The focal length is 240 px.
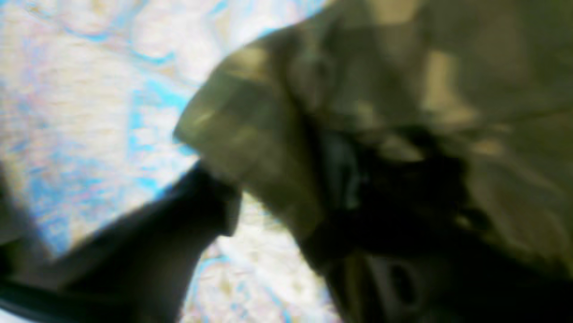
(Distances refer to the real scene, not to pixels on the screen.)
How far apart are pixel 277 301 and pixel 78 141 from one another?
22.4cm

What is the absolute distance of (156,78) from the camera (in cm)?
15.7

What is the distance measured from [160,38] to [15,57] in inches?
8.55

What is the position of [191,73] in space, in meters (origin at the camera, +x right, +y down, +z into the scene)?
(-0.059, -0.053, 0.143)

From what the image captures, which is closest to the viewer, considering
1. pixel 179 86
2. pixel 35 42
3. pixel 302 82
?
pixel 302 82

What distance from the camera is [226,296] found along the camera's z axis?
0.175 metres

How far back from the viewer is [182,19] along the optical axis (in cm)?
13.6

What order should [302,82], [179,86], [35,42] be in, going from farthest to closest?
[35,42] → [179,86] → [302,82]

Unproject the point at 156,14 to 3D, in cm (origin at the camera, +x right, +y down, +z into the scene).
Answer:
(-8.0, -8.9, 14.4)

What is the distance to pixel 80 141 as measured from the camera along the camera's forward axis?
218 millimetres

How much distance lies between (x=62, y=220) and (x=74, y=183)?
0.253 feet

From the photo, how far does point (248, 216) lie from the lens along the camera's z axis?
0.149 metres

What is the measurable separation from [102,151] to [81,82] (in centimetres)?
5.7

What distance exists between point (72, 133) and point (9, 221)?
0.923ft

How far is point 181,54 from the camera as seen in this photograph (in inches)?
5.62

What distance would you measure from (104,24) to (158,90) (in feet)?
0.212

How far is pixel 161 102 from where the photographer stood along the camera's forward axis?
0.159 m

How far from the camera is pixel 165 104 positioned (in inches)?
6.23

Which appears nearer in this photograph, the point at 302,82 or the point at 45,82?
the point at 302,82

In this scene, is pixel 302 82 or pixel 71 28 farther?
pixel 71 28

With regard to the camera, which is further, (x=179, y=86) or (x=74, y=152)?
(x=74, y=152)

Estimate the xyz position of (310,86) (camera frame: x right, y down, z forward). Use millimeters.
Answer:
(8, -32, 101)

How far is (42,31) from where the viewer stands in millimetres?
201
